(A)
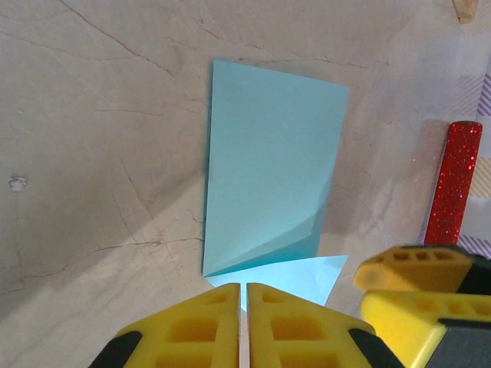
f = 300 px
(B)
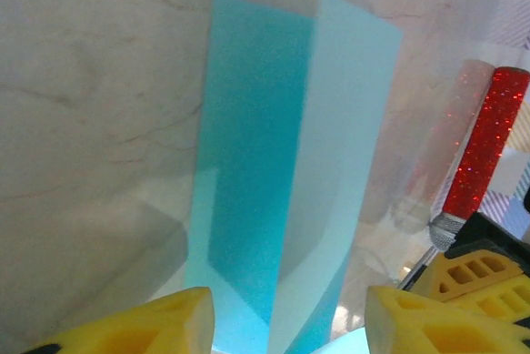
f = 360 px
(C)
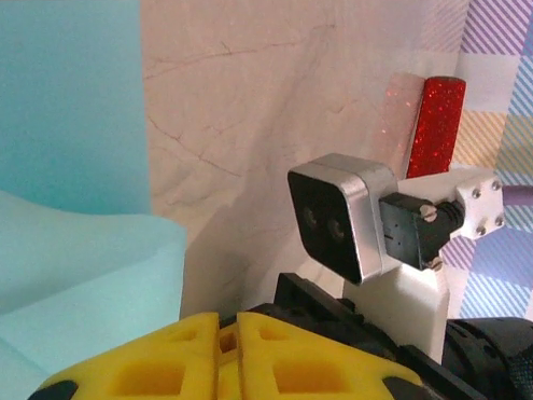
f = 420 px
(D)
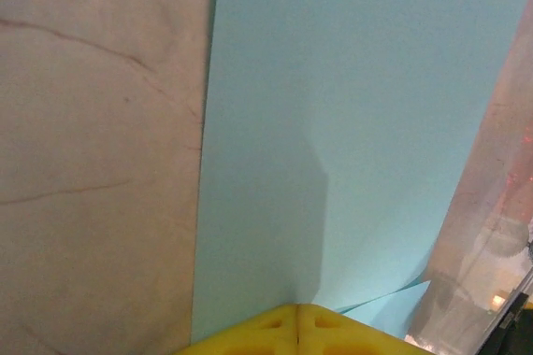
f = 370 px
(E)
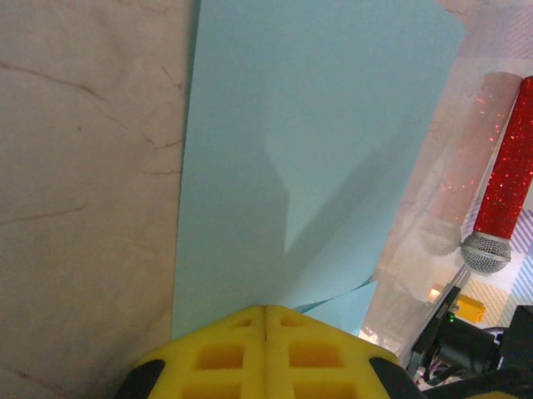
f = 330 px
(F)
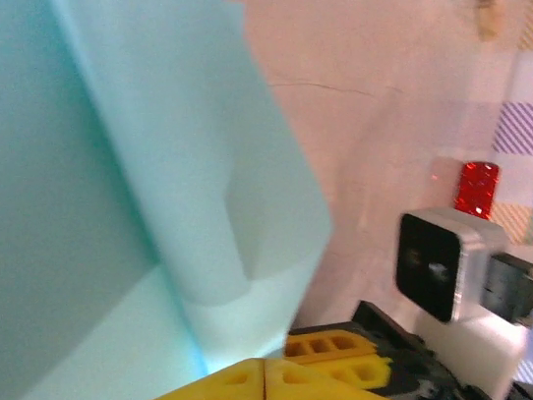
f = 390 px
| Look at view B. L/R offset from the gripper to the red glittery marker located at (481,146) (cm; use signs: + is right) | 23.4 |
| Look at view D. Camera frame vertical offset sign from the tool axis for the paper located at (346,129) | up |
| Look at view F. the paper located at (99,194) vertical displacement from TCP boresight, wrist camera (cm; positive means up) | 3.8 |
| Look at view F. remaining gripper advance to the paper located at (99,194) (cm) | 2.5 |
